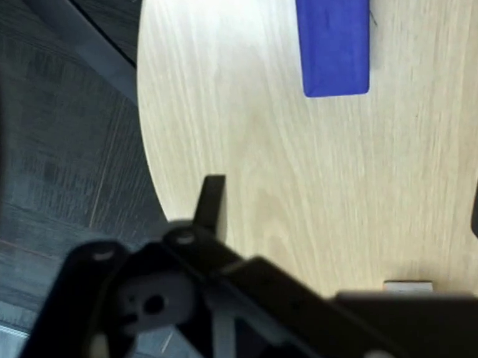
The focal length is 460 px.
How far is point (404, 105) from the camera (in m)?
0.383
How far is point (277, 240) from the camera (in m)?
0.476
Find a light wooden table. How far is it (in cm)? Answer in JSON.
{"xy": [421, 134], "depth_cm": 39.6}
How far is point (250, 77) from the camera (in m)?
0.379
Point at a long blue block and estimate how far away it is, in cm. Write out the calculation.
Pixel: (332, 9)
Endpoints: (295, 6), (368, 6)
Apparent size = 368 − 295 = 73 px
Real size ≈ 5.1 cm
Depth = focal length × real size ÷ apparent size = 460 × 5.1 ÷ 73 = 32.1 cm
